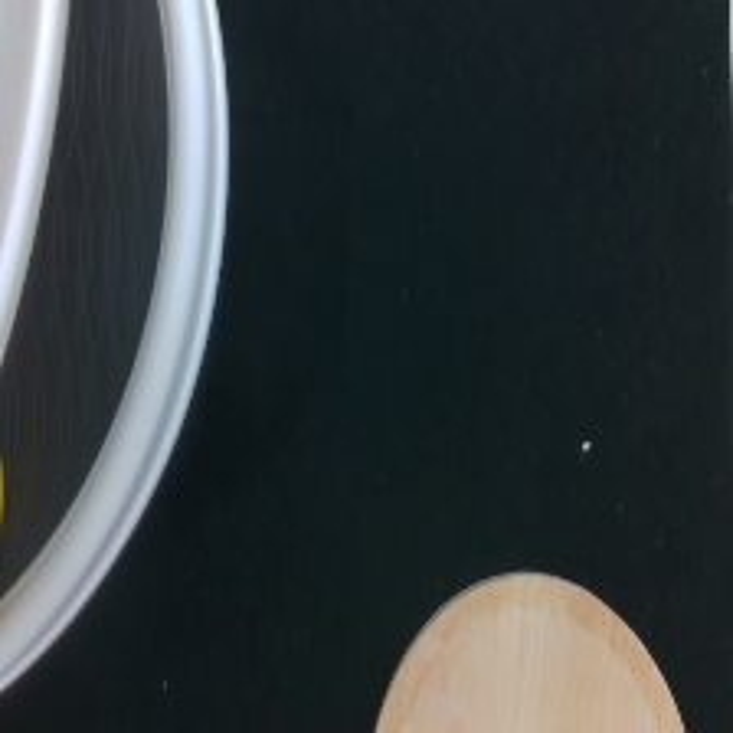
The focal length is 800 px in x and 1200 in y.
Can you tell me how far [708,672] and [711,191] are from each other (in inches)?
4.96

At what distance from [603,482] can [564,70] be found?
11.1 centimetres

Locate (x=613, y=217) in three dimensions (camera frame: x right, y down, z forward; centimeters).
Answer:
(9.4, -4.0, 32.2)

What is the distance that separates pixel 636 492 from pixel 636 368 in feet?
0.107

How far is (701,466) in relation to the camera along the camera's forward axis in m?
0.319

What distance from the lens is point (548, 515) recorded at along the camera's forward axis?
31.8cm

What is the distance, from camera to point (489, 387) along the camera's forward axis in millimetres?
320

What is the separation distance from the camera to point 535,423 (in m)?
0.319

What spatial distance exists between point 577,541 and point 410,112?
0.432 feet

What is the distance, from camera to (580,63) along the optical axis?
324mm

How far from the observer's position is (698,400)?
32.0 centimetres

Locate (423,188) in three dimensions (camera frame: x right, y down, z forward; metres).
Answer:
(0.018, -0.048, 0.323)

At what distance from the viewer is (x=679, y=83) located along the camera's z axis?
12.77 inches

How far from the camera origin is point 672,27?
12.80 inches

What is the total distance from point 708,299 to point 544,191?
0.231ft

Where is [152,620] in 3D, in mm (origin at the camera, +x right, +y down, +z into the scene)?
(-89, 67, 319)

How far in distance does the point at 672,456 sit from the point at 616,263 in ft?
0.181

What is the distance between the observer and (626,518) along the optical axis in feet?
1.042
